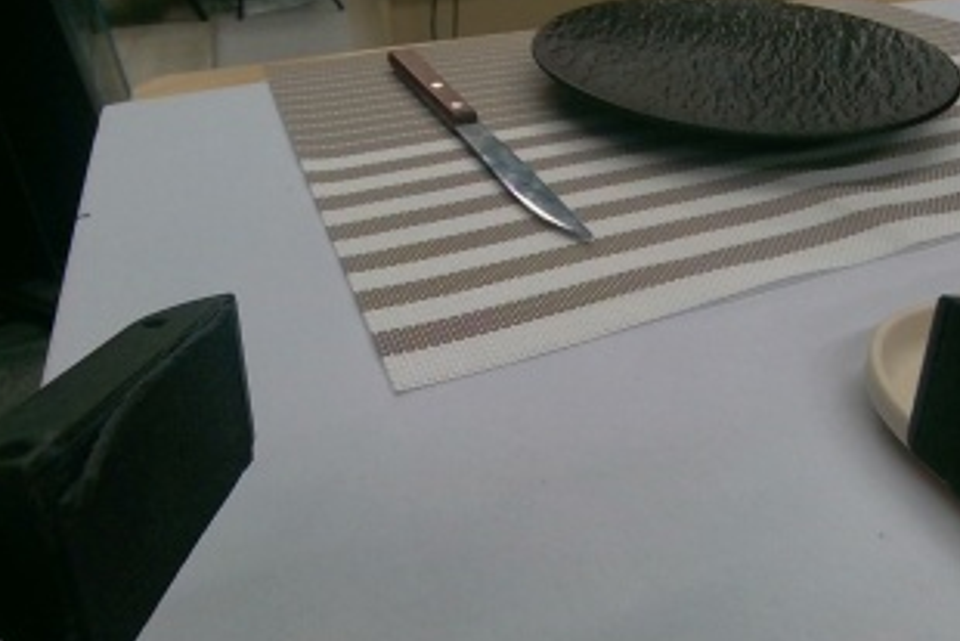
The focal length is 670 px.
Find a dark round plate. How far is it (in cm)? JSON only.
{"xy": [757, 66], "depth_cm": 36.5}
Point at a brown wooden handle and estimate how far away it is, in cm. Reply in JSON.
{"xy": [410, 66], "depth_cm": 36.2}
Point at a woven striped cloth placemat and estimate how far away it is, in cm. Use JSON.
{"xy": [720, 221], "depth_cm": 25.6}
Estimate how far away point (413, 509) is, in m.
0.159
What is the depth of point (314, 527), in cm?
15.5
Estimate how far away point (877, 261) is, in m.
0.236
